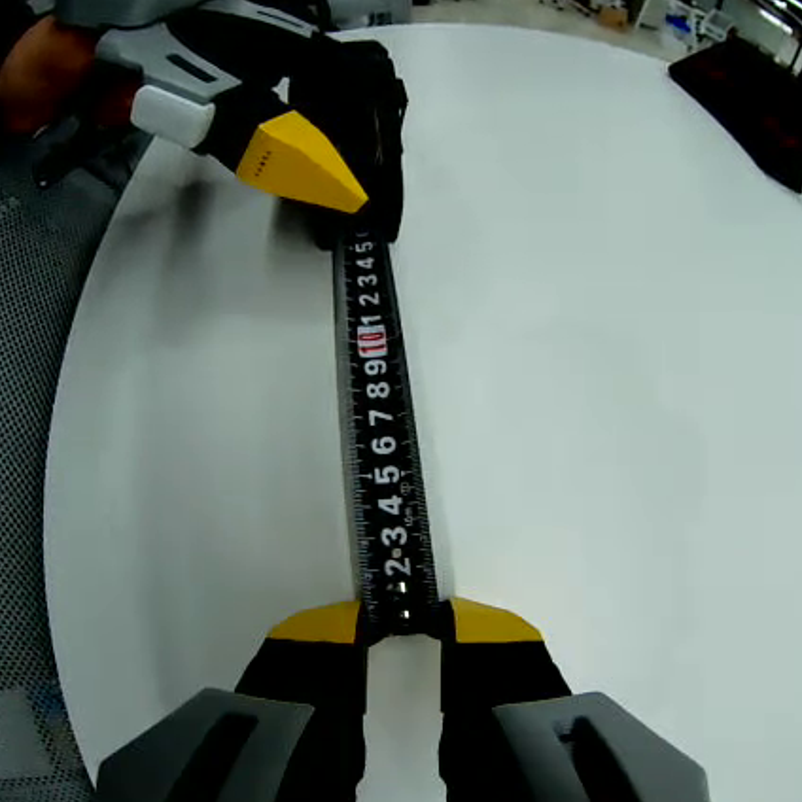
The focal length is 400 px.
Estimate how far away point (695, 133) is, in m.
0.233
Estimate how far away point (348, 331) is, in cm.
13.8
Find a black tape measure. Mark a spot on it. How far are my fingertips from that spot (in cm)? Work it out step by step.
Where the fingertips would meet: pixel (417, 582), depth ≈ 12.5 cm
Black tape measure: pixel (386, 496), depth ≈ 11.6 cm
Ahead = object depth - fingertip depth = 11.6 - 12.5 = -0.9 cm
Right of the fingertips ≈ -1.0 cm
Down from the fingertips ≈ -3.3 cm
Total distance = √(ahead² + right² + down²) = √((-0.9)² + (-1.0)² + (-3.3)²) = 3.6 cm
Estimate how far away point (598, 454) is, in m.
0.143
